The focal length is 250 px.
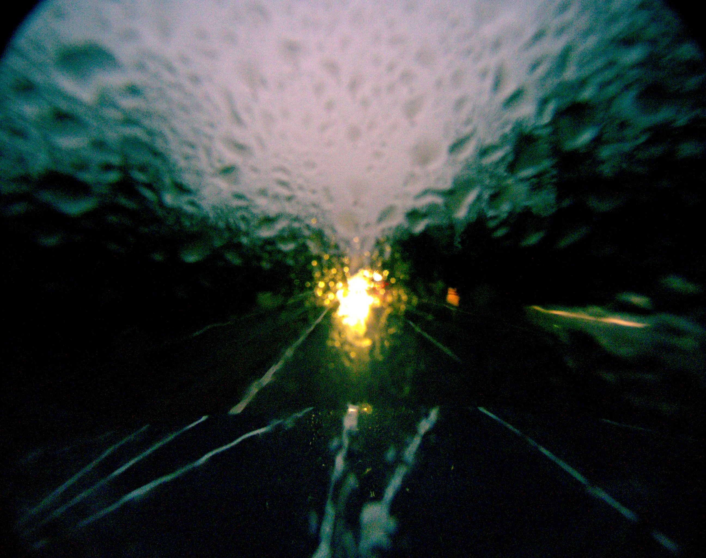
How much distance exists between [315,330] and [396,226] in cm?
6769

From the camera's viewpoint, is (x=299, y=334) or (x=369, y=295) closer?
(x=299, y=334)

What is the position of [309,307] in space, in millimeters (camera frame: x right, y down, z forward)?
(-3017, 1750, 16727)

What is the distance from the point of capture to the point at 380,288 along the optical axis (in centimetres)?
3563

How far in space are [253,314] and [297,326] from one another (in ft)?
18.4

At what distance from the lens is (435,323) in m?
9.14

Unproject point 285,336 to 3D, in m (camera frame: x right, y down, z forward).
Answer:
(-2.19, 1.72, 7.87)

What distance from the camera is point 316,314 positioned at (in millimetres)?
12812

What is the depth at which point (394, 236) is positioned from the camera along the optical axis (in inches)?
2965

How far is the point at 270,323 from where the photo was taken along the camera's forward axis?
10.6m

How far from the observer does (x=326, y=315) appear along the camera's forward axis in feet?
39.7

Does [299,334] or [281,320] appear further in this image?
[281,320]

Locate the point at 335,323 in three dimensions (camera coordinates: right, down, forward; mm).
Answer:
(-761, 1643, 9742)

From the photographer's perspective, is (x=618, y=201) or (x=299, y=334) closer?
(x=299, y=334)

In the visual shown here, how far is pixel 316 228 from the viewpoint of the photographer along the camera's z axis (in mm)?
66283

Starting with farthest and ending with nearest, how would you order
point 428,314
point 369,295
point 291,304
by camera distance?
point 369,295
point 291,304
point 428,314

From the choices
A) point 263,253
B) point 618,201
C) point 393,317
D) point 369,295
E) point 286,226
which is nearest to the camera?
point 393,317

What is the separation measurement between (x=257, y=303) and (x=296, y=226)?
165ft

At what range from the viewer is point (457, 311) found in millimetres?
12696

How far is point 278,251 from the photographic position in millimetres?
28449

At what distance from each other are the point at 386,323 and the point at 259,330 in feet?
15.3

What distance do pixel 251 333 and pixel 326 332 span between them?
2.81m

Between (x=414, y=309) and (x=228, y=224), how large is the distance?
7373 cm
